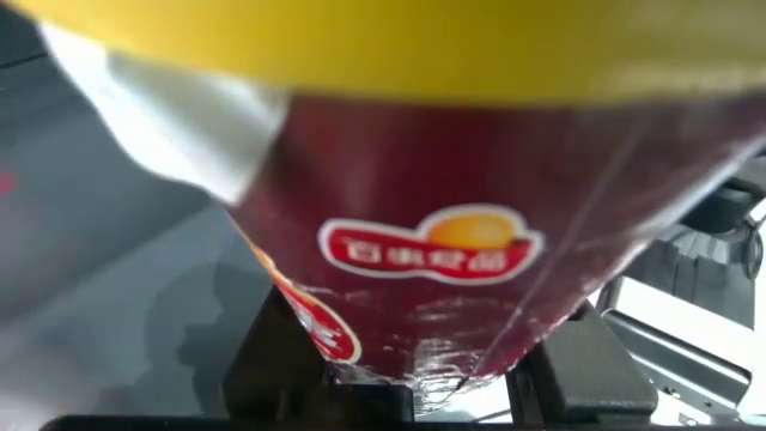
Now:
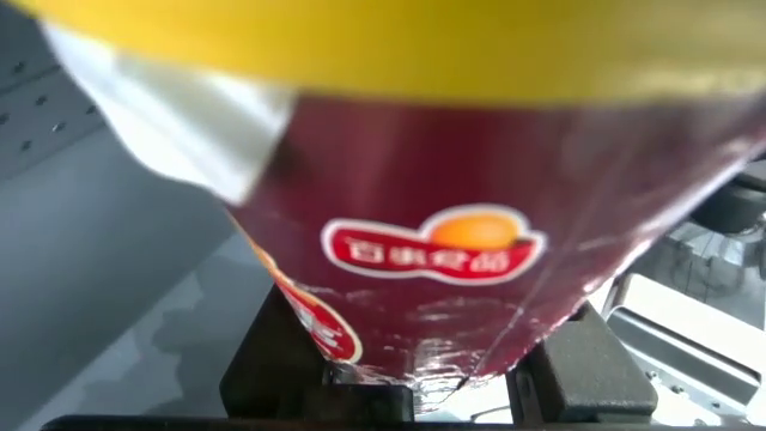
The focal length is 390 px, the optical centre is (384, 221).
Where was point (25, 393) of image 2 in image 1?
[183, 193]
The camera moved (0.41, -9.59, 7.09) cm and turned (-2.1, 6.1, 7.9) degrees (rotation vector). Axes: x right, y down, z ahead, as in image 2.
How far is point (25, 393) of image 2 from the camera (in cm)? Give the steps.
Match in image 1: (183, 193)
Lens distortion: small
With the camera's turn undone = (183, 193) rotated by (2.1, -6.1, -7.9) degrees = (124, 209)
Shift in y = 209 - 393 = -184 px
Pixels from centre = 209 - 221 = -12 px
Depth = (focal length * move down - pixels from centre * move ahead) / shift = (390 * (-9.59) - (-12) * 7.09) / (-184) = (-3740.1 - (-85.08)) / (-184) = -3655.02 / (-184) = 19.9 cm
